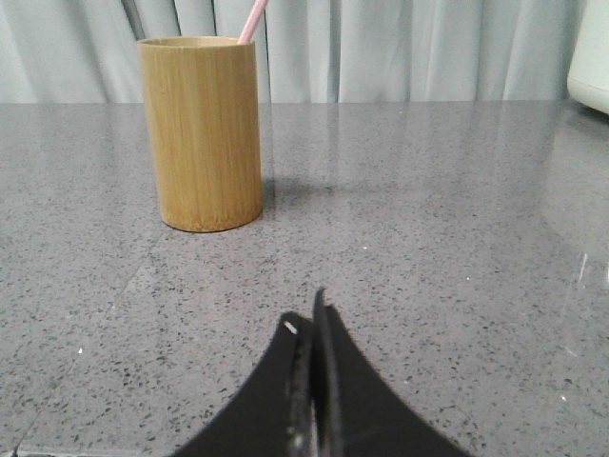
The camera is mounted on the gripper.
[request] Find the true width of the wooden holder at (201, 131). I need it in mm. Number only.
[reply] 76
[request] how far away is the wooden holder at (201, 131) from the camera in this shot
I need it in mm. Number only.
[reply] 314
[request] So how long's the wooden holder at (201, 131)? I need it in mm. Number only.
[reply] 148
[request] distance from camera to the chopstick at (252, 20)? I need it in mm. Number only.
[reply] 312
